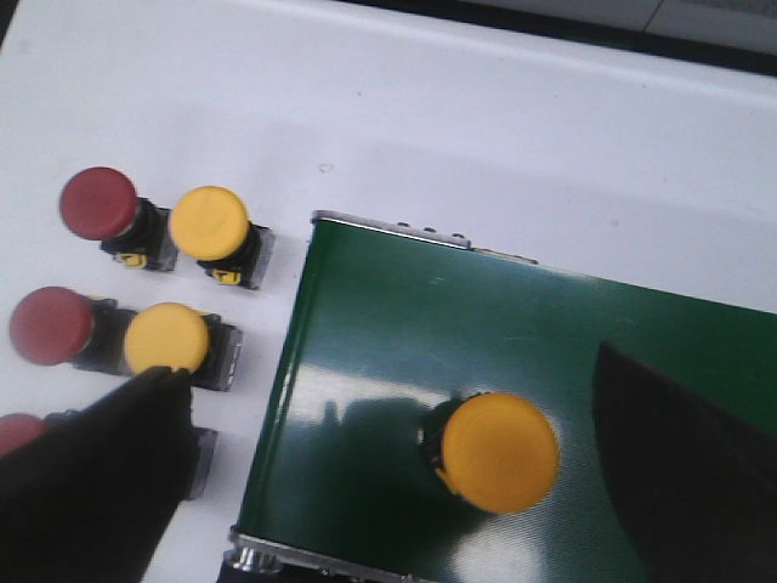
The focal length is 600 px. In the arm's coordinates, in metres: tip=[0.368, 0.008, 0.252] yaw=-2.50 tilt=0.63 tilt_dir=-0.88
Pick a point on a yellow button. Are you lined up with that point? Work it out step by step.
Yellow button: pixel (500, 448)
Spot straight below the gripper: (389, 436)
Error right in the picture ≈ 0.035 m
Error up in the picture ≈ -0.002 m
Picture right, in the arm's axes = (cos(yaw), sin(yaw)) = (cos(-2.50), sin(-2.50)) = (-0.801, -0.598)
Picture up, in the arm's axes = (-sin(yaw), cos(yaw)) = (0.598, -0.801)
Move = error right · picture right + error up · picture up = 0.035 · (-0.801, -0.598) + (-0.002) · (0.598, -0.801) = (-0.029, -0.019) m
Target = tip + move = (0.368, 0.008) + (-0.029, -0.019) = (0.339, -0.011) m
Distance to move = √((-0.029)² + (-0.019)²) = 0.035 m
Lined up (within 0.02 m)? 0.035 ≥ 0.02, so no
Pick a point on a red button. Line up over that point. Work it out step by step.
Red button: pixel (98, 201)
Spot straight below the gripper: (389, 436)
Error right in the picture ≈ -0.146 m
Error up in the picture ≈ 0.108 m
Picture right, in the arm's axes = (cos(yaw), sin(yaw)) = (cos(-2.50), sin(-2.50)) = (-0.801, -0.598)
Picture up, in the arm's axes = (-sin(yaw), cos(yaw)) = (0.598, -0.801)
Move = error right · picture right + error up · picture up = -0.146 · (-0.801, -0.598) + 0.108 · (0.598, -0.801) = (0.182, 0.001) m
Target = tip + move = (0.368, 0.008) + (0.182, 0.001) = (0.550, 0.009) m
Distance to move = √(0.182² + 0.001²) = 0.182 m
Already lined up (within 0.02 m)? 0.182 ≥ 0.02, so no
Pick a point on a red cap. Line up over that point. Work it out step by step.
Red cap: pixel (20, 428)
Spot straight below the gripper: (389, 436)
Error right in the picture ≈ -0.135 m
Error up in the picture ≈ 0.000 m
Picture right, in the arm's axes = (cos(yaw), sin(yaw)) = (cos(-2.50), sin(-2.50)) = (-0.801, -0.598)
Picture up, in the arm's axes = (-sin(yaw), cos(yaw)) = (0.598, -0.801)
Move = error right · picture right + error up · picture up = -0.135 · (-0.801, -0.598) + 0.000 · (0.598, -0.801) = (0.108, 0.081) m
Target = tip + move = (0.368, 0.008) + (0.108, 0.081) = (0.476, 0.089) m
Distance to move = √(0.108² + 0.081²) = 0.135 m
Already lined up (within 0.02 m)? 0.135 ≥ 0.02, so no
